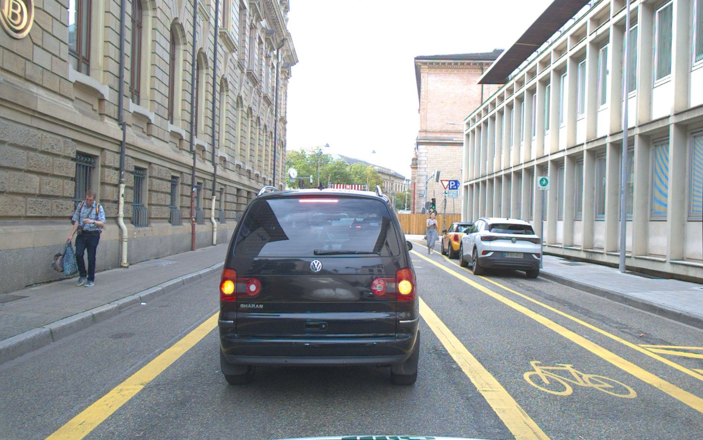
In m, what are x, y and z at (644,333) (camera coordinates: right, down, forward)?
(4.18, 1.61, 8.59)

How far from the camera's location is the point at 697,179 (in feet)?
50.0

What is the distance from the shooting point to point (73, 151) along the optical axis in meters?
12.2

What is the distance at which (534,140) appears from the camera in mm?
28811

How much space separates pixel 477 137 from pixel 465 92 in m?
24.9

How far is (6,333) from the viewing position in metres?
7.03

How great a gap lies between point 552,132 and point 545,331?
18634mm

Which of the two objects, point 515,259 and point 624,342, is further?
point 515,259

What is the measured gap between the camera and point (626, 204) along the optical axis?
17775 millimetres

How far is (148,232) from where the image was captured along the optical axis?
16.9 metres

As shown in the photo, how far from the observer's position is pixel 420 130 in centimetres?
6463

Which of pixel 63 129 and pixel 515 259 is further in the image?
pixel 515 259

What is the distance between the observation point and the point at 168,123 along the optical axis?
19.1 m

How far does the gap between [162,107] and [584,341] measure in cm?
1480

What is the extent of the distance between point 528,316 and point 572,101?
16.1 meters

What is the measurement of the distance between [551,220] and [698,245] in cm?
1042

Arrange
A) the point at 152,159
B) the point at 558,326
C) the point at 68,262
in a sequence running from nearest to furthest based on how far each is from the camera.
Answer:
the point at 558,326 → the point at 68,262 → the point at 152,159

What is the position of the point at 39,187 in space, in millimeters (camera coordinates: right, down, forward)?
(-5855, -516, 10895)

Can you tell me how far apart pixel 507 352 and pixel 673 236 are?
1095cm

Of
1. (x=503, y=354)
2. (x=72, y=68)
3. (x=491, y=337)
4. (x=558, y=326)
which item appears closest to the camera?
(x=503, y=354)

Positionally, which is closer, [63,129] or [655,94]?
[63,129]

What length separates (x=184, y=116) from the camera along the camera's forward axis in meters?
21.2

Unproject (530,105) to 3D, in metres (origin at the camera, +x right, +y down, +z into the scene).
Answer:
(8.55, -5.21, 29.24)
